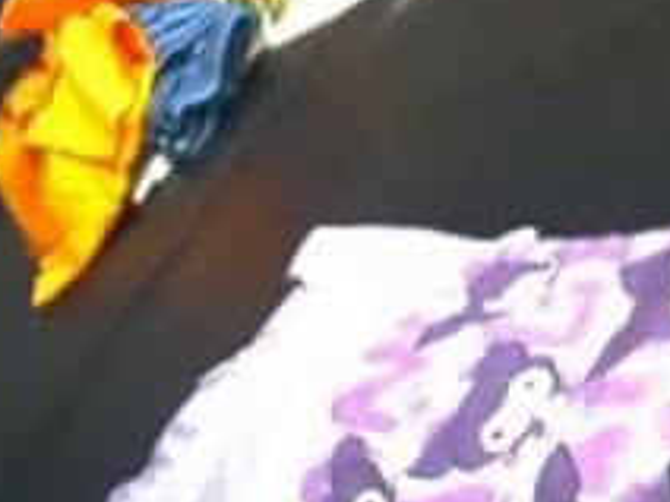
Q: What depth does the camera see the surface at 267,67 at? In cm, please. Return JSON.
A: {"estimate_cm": 91.9}
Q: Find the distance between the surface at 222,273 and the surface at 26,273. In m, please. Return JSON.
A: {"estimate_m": 0.470}
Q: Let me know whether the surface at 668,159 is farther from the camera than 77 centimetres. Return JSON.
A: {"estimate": false}
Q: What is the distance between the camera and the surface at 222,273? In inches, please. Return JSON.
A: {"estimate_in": 25.3}
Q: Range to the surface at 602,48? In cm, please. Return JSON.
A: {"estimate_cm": 47.2}
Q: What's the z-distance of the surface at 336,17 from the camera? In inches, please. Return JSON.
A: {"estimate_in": 33.9}
